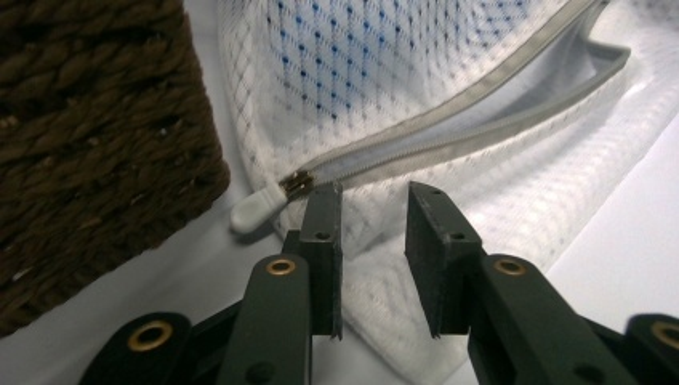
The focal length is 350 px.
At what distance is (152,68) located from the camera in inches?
2.75

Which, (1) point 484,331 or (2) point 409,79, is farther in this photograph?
(2) point 409,79

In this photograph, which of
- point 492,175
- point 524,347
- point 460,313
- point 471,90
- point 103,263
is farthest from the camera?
point 471,90

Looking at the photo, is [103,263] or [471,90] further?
[471,90]

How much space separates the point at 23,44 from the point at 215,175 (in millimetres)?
55

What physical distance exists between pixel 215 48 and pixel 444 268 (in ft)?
0.47

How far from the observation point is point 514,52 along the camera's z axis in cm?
17.1

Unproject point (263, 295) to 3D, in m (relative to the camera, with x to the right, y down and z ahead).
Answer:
(-0.014, 0.019, 0.063)

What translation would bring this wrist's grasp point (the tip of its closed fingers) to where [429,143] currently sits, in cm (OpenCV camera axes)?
(2.2, -2.5, 0.8)

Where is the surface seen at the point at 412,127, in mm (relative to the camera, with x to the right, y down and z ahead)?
(28, -25, 134)

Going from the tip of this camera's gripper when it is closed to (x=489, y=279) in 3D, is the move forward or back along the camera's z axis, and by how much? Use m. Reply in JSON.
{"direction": "back", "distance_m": 0.048}

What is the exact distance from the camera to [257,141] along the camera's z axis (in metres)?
0.11

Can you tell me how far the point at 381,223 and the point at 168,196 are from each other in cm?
6.1

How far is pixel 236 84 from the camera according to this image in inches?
4.46

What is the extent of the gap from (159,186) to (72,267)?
0.03 metres

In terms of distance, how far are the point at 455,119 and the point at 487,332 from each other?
0.11m

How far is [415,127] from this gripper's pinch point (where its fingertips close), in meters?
0.04

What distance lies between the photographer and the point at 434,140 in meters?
0.12

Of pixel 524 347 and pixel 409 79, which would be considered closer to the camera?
pixel 524 347

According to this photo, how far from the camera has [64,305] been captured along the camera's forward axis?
3.85 inches

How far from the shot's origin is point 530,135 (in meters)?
0.14

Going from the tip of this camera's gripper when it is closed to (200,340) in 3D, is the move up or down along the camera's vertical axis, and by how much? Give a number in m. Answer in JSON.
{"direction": "down", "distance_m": 0.019}

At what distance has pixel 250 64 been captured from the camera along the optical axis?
0.11m

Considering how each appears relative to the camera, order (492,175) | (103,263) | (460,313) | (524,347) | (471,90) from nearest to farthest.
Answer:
1. (524,347)
2. (460,313)
3. (103,263)
4. (492,175)
5. (471,90)

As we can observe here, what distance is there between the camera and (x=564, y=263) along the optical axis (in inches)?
5.23

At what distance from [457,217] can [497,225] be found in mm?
46

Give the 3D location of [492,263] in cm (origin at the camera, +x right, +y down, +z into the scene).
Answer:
(3.1, 1.4, 7.0)
